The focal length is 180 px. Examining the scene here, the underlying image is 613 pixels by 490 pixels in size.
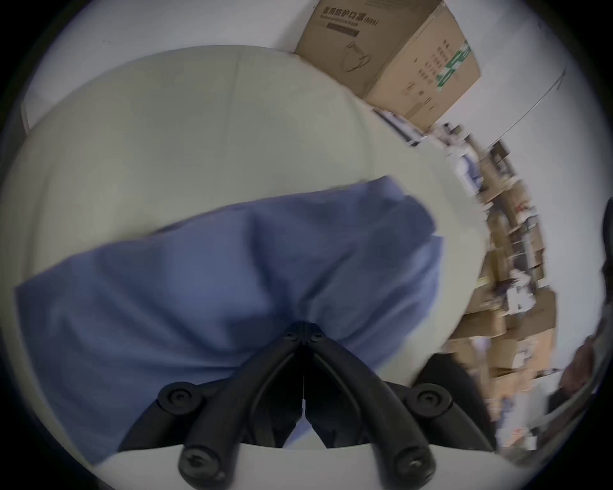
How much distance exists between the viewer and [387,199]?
0.191 m

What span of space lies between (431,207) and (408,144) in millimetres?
226

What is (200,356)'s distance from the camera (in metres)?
0.098

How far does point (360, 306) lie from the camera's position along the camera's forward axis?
0.463 ft

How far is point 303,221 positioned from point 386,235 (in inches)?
3.33

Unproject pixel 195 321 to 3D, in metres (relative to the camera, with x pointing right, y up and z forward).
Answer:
(-0.077, -0.053, 0.103)

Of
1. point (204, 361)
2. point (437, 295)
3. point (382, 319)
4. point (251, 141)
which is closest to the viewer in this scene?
point (204, 361)

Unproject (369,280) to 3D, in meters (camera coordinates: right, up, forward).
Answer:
(0.054, -0.031, 0.151)

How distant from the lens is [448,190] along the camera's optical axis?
0.372 metres

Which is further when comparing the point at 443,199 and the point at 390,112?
the point at 390,112

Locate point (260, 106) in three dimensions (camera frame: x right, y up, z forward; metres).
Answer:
(-0.067, 0.203, 0.208)

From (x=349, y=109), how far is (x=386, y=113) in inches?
8.91

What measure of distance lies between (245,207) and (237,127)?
117mm

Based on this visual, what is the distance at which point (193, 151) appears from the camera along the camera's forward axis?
5.52 inches

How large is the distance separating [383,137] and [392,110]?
34.3 cm

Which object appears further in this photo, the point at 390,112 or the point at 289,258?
the point at 390,112

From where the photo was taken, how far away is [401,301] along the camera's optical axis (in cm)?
15.3

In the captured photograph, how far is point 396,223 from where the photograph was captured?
0.575ft

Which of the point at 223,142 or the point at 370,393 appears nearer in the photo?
the point at 370,393

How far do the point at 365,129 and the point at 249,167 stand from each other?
0.924 feet

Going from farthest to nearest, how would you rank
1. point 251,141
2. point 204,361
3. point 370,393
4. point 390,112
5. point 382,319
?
point 390,112 → point 251,141 → point 382,319 → point 204,361 → point 370,393

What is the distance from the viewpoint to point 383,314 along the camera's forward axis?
5.68 inches

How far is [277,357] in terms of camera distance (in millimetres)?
71
